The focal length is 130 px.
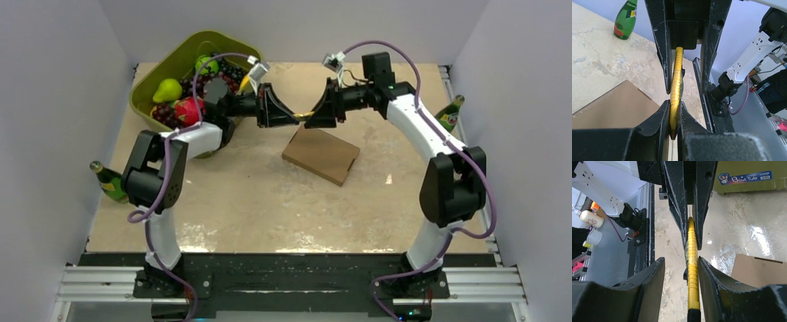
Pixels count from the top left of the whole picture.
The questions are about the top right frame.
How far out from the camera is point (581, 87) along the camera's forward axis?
0.322 meters

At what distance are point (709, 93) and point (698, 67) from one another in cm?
20.1

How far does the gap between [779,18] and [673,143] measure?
1.477 ft

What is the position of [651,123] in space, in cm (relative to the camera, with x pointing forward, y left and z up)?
(8.3, 1.9, -2.6)

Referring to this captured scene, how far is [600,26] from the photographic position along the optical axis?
0.510 meters

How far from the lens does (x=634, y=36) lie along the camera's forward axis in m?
0.598

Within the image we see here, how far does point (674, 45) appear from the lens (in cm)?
19.6

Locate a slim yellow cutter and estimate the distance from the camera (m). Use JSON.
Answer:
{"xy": [676, 80], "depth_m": 0.145}

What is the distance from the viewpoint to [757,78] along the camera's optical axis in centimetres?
156.3

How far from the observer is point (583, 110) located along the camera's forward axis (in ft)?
0.863

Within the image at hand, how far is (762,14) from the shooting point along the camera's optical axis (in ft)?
2.194

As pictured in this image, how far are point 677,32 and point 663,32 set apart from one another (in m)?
0.041

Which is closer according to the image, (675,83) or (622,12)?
(675,83)

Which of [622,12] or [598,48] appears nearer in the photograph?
[598,48]

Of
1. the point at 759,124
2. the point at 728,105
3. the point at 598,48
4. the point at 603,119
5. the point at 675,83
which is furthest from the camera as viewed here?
the point at 759,124

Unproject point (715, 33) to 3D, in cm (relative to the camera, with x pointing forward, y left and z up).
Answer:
(14.2, -3.7, 5.2)

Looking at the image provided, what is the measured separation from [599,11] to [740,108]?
0.763 metres

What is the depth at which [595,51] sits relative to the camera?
0.417m
